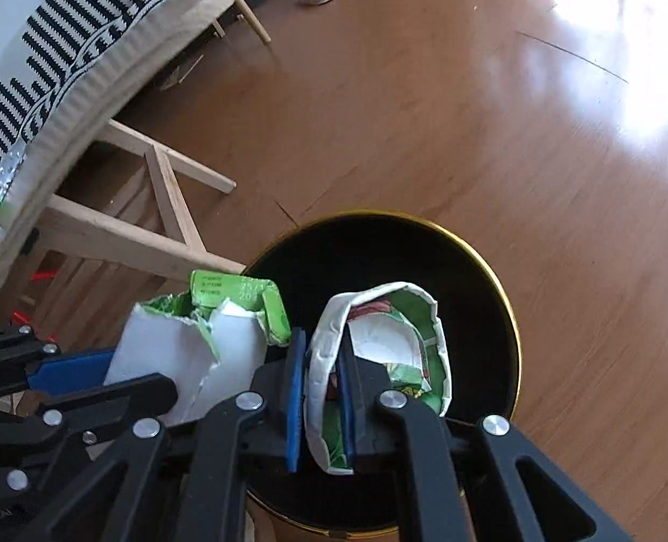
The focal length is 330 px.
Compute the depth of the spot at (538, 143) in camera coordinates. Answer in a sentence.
In this image, the depth of the spot at (538, 143) is roughly 20.1 in.
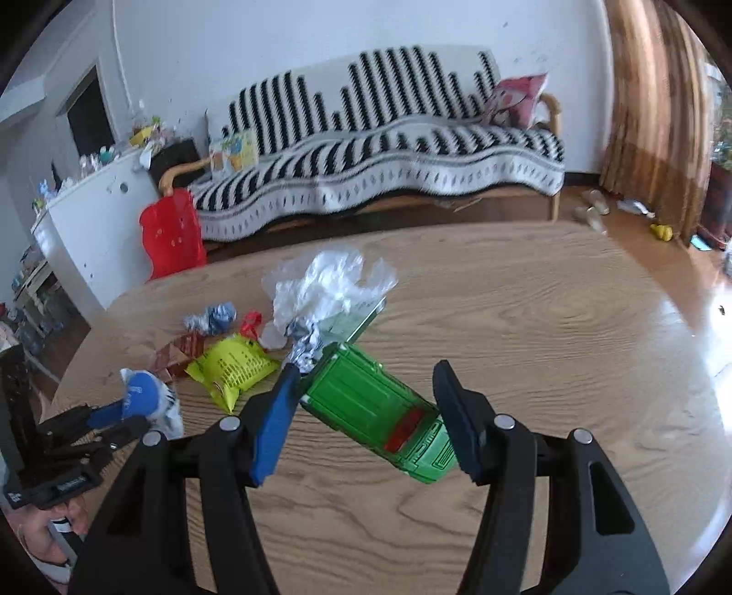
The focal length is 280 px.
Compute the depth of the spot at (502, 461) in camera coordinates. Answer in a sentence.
In this image, the depth of the spot at (502, 461) is roughly 2.4 in.
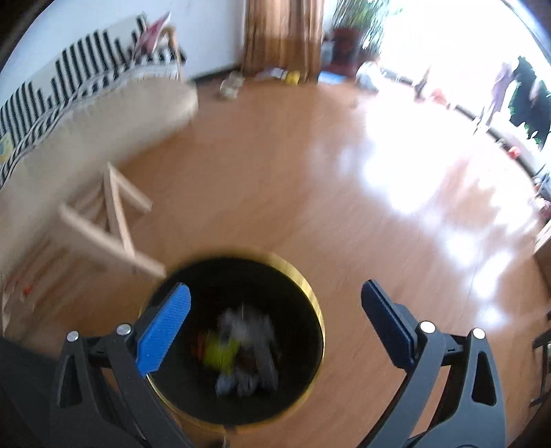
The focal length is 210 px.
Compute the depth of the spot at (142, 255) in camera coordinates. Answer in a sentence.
In this image, the depth of the spot at (142, 255) is roughly 22.5 in.
